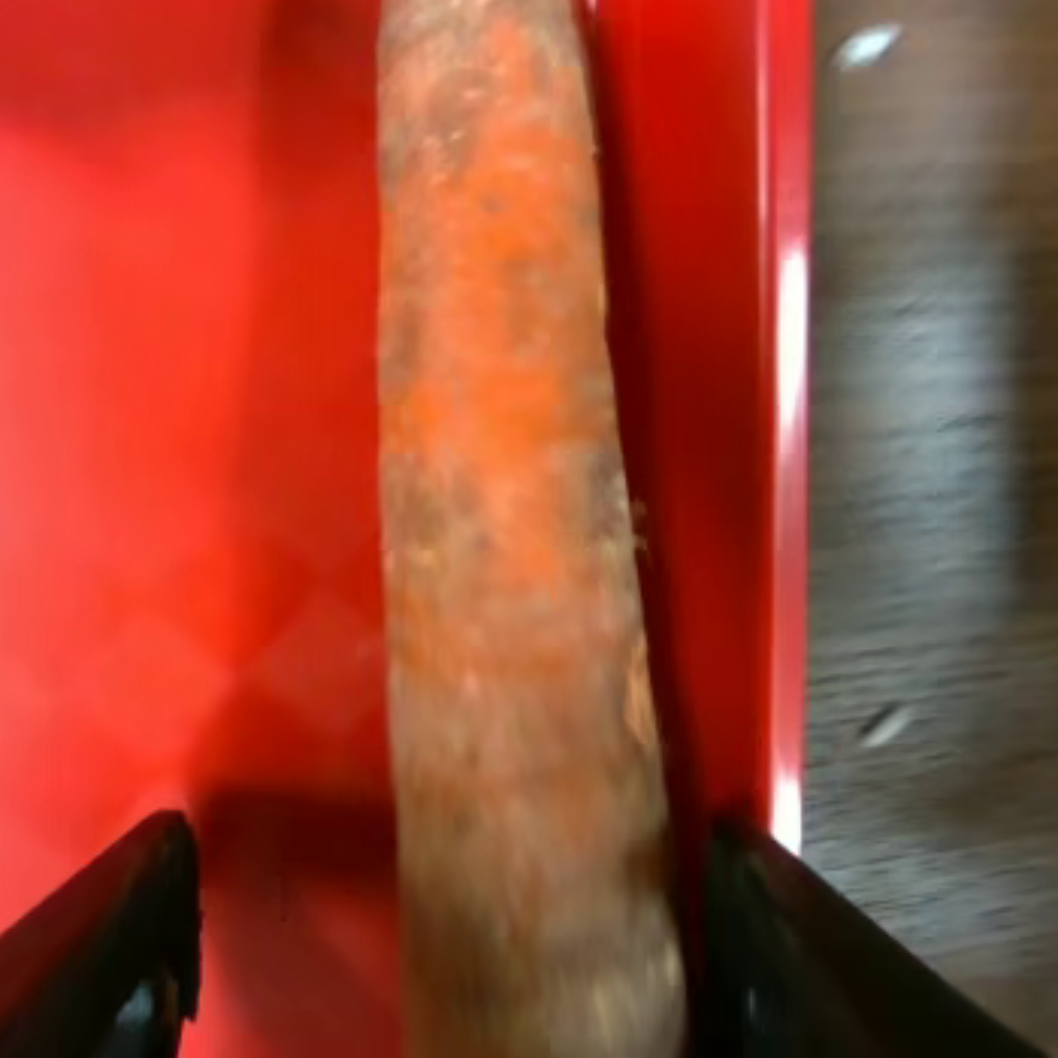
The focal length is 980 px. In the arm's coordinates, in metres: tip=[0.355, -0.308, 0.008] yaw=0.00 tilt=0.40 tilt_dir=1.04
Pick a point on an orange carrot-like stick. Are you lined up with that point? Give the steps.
Orange carrot-like stick: pixel (545, 962)
Spot straight below the gripper: (447, 864)
Offset right in the picture ≈ 0.006 m
Offset up in the picture ≈ -0.002 m
Picture right, in the arm's axes = (cos(yaw), sin(yaw)) = (cos(0.00), sin(0.00)) = (1.000, 0.000)
Picture up, in the arm's axes = (-sin(yaw), cos(yaw)) = (0.000, 1.000)
Move = offset right × picture right + offset up × picture up = 0.006 × (1.000, 0.000) + (-0.002) × (0.000, 1.000) = (0.006, -0.002) m
Goal = tip + move = (0.355, -0.308) + (0.006, -0.002) = (0.361, -0.310) m
Length of the move = √(0.006² + (-0.002)²) = 0.006 m
Lined up (within 0.02 m)? 0.006 < 0.02, so yes
